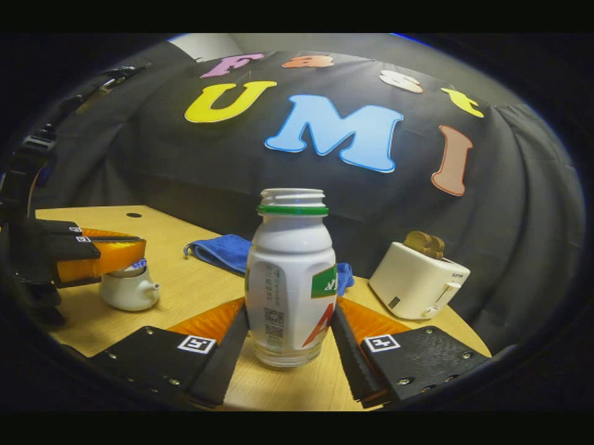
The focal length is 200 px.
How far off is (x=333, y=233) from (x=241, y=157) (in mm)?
370

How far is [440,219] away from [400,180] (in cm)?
16.5

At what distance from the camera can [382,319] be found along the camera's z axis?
0.327 ft

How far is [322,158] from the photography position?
20.64 inches

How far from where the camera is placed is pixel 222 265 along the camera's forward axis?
1.100 ft

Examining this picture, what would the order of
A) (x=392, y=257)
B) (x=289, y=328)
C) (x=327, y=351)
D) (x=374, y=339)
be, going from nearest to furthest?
1. (x=374, y=339)
2. (x=289, y=328)
3. (x=327, y=351)
4. (x=392, y=257)

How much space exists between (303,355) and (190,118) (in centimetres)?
84.8

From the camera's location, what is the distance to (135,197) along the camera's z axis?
0.640m

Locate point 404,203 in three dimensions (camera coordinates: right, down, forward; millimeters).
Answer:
(282, -64, 483)

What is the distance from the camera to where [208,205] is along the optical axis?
1.996ft

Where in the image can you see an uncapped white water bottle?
(290,272)

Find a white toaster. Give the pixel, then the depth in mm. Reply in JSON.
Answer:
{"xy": [417, 281], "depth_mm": 283}

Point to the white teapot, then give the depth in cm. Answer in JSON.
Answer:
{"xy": [129, 293], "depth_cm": 13.3}

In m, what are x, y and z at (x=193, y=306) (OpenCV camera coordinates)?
(-0.123, 0.111, 0.201)

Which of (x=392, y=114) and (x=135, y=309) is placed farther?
(x=392, y=114)

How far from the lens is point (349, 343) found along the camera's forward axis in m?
0.079

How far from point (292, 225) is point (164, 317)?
185mm

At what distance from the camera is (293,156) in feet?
1.775

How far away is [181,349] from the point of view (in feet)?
0.185

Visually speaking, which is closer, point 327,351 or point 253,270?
point 253,270
